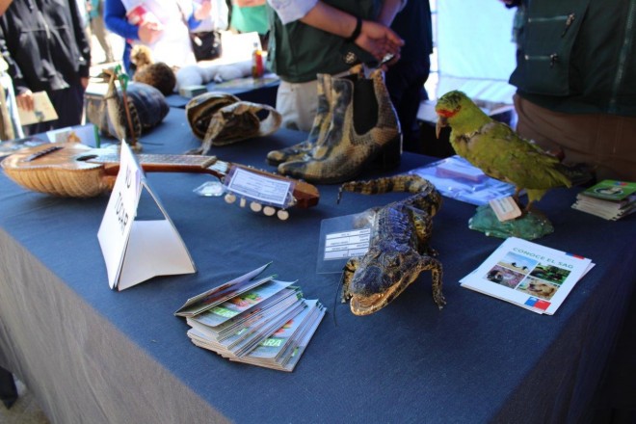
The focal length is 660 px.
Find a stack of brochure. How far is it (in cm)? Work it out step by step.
Position in the image: (253, 320)
Edge pixels: (176, 314), (317, 326)
Apparent span = √((317 − 176)² + (326 − 314)²) = 142 px
True span ≈ 18.6 cm
Distance = focal length × true span ÷ apparent span = 660 × 18.6 ÷ 142 = 86.5 cm
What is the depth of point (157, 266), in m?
1.020
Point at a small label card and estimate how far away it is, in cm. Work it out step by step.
Position in the image: (138, 237)
Edge pixels: (122, 141), (149, 278)
Apparent span = √((149 − 122)² + (278 − 141)²) = 140 px
True span ≈ 21.8 cm
Distance = focal length × true span ÷ apparent span = 660 × 21.8 ÷ 140 = 102.8 cm
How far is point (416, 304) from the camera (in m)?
0.931
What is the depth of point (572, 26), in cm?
119.6
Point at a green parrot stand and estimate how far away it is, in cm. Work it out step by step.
Position in the image: (511, 226)
Edge pixels: (468, 221), (553, 227)
Apparent span = √((553 − 468)² + (227 − 221)²) = 85 px
True span ≈ 14.0 cm
Distance = focal length × true span ÷ apparent span = 660 × 14.0 ÷ 85 = 108.7 cm
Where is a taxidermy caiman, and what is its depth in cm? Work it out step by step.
Position in the image: (393, 245)
Edge pixels: (373, 312), (414, 175)
Apparent span = √((414 − 373)² + (312 − 175)²) = 143 px
True span ≈ 19.9 cm
Distance = focal length × true span ÷ apparent span = 660 × 19.9 ÷ 143 = 91.8 cm
